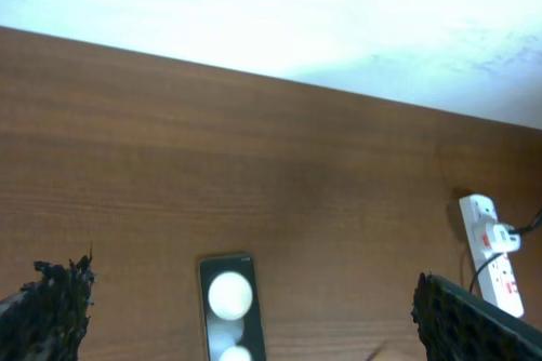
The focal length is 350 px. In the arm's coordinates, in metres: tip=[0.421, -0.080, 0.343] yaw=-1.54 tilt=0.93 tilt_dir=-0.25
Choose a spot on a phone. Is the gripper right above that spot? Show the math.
Phone: at (235, 344)
Spot straight below the gripper: (148, 317)
Error right in the picture ≈ 0.103 m
Error up in the picture ≈ -0.028 m
Picture right, in the arm's axes = (cos(yaw), sin(yaw)) = (cos(-1.54), sin(-1.54)) = (0.031, -1.000)
Picture up, in the arm's axes = (-sin(yaw), cos(yaw)) = (1.000, 0.031)
Move = error right * picture right + error up * picture up = 0.103 * (0.031, -1.000) + (-0.028) * (1.000, 0.031) = (-0.025, -0.104) m
New position = tip + move = (0.421, -0.080) + (-0.025, -0.104) = (0.396, -0.184) m
Distance to move = sqrt((-0.025)^2 + (-0.104)^2) = 0.107 m
Lined up (within 0.02 m)? 0.107 >= 0.02, so no
